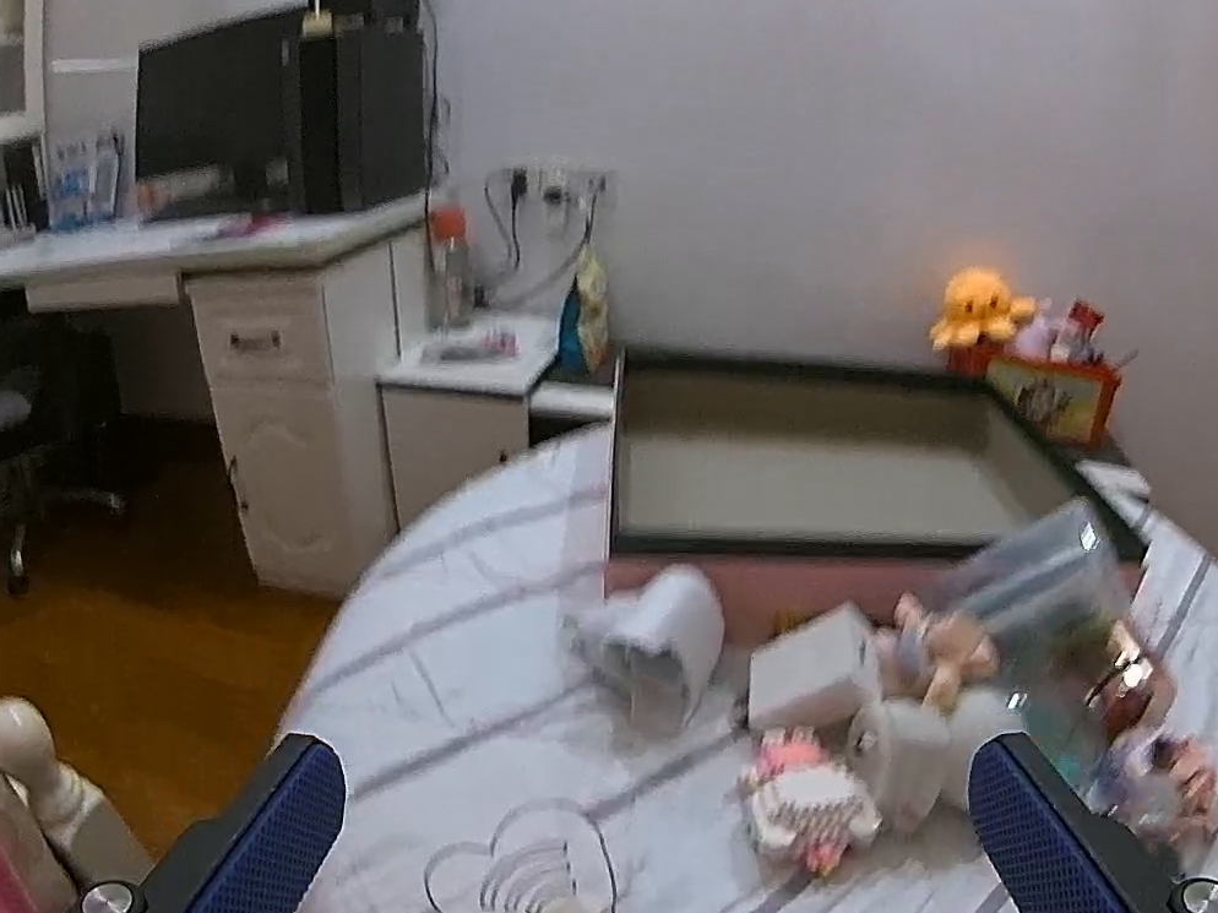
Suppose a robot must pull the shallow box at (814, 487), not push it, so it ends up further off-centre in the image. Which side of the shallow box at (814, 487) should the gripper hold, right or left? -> right
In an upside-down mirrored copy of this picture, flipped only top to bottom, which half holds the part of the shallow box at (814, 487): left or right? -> right
